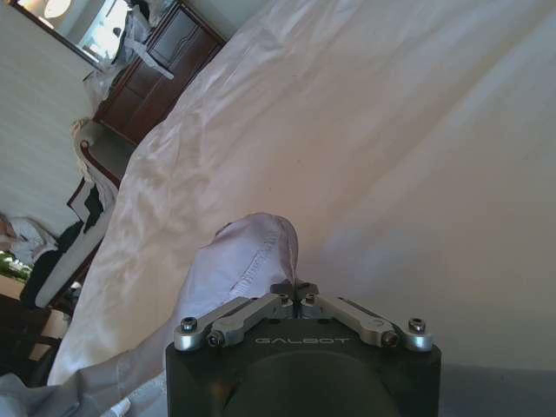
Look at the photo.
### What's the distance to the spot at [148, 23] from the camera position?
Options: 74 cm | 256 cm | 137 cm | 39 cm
256 cm

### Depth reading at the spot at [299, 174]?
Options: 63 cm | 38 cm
38 cm

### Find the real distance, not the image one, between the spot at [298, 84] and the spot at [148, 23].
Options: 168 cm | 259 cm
259 cm

